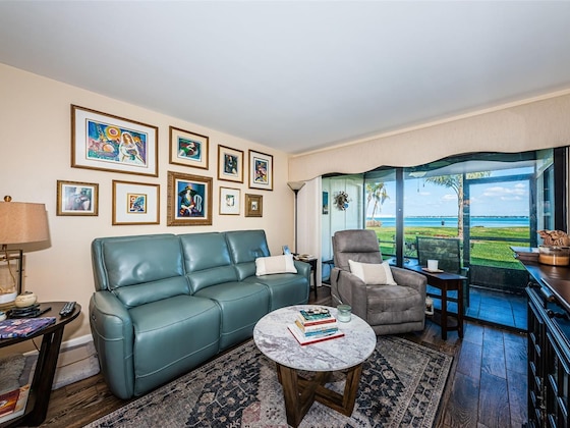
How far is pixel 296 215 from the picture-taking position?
444 centimetres

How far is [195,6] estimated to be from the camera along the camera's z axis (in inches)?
52.7

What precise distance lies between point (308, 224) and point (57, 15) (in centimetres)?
355

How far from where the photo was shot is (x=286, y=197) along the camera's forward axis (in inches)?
173

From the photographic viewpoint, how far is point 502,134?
7.65ft

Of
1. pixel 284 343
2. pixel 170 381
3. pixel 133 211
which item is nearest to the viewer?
pixel 284 343

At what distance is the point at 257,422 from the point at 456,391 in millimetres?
1415

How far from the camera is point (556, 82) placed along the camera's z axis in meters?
1.94

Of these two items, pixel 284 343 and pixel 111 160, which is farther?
pixel 111 160

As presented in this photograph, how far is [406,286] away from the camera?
257 cm

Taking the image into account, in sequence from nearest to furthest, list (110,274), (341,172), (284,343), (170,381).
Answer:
(284,343), (170,381), (110,274), (341,172)

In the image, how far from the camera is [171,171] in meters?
2.90

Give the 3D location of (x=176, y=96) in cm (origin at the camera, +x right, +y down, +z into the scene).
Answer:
(-106, -116, 237)

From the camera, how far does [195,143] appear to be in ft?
10.2

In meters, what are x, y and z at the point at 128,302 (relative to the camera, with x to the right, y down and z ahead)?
(-1.32, 0.75, 2.06)

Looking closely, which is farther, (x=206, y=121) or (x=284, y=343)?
(x=206, y=121)

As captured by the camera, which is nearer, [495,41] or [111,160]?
[495,41]

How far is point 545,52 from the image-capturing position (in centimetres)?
160

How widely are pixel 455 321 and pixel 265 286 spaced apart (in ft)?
7.36

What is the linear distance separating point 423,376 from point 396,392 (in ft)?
1.08

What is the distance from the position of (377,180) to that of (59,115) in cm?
372

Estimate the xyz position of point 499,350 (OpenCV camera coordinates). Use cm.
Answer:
(199, 126, 212)

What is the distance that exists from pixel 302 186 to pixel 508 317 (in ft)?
10.6
